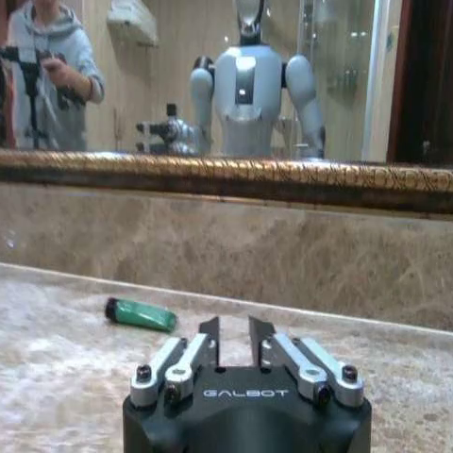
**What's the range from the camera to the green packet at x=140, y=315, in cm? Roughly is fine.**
43 cm or so.

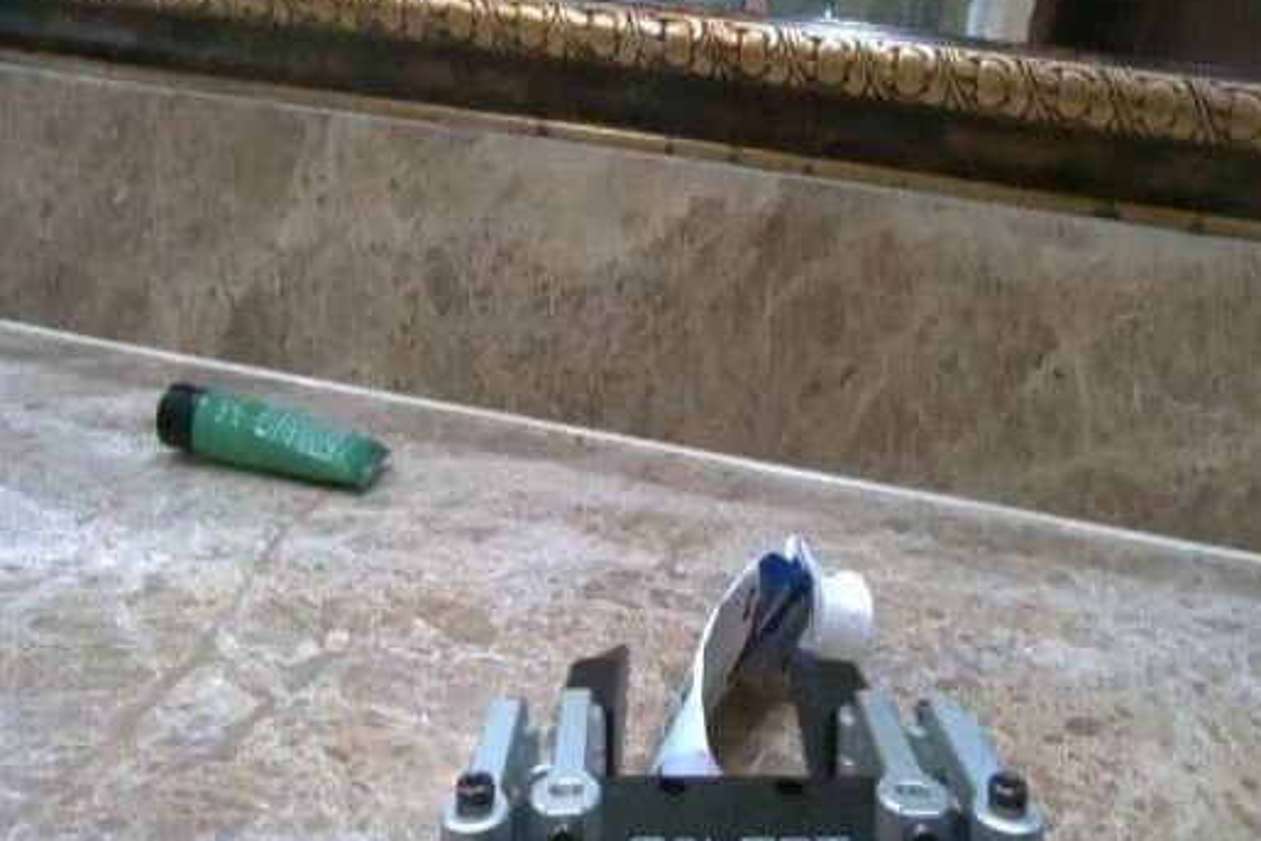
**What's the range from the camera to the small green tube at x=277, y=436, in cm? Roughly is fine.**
37 cm or so.

